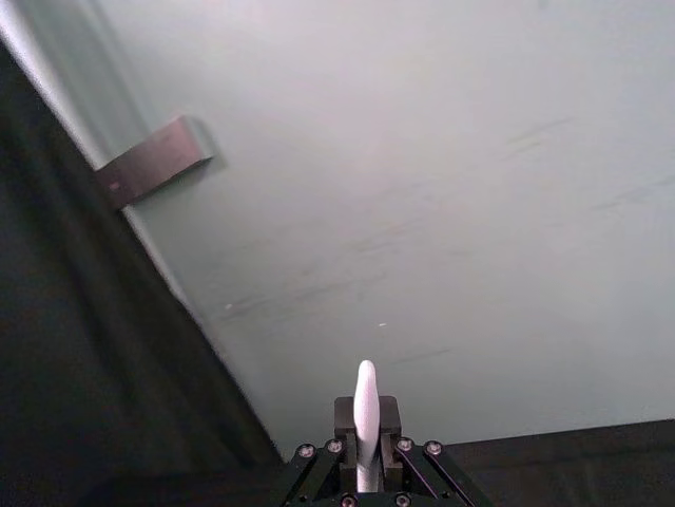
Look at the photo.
Query: How far does the camera sit from the spot at pixel (257, 58)? A rough figure will do.
Result: 28 inches
Query: What distance separates the spot at pixel (623, 76) from the camera? A rough figure will do.
Result: 23 inches
Query: Can you measure the spot at pixel (186, 451) to the spot at pixel (192, 225)? A rough figure will do.
Result: 21 inches
Query: What depth does the camera see the spot at pixel (192, 225) at? A rough figure will do.
Result: 35 inches
Query: Please report the distance between the lens and the spot at pixel (400, 376). A rough figure will do.
Result: 35 inches
Query: Compute the depth of the spot at pixel (93, 300) in camera coordinates. A rough figure will do.
Result: 34 inches
Query: Let me know the depth of the spot at pixel (186, 451). A rough figure will do.
Result: 38 inches
Query: How far back from the lens is the spot at pixel (263, 280)? A rough figure will do.
Result: 35 inches
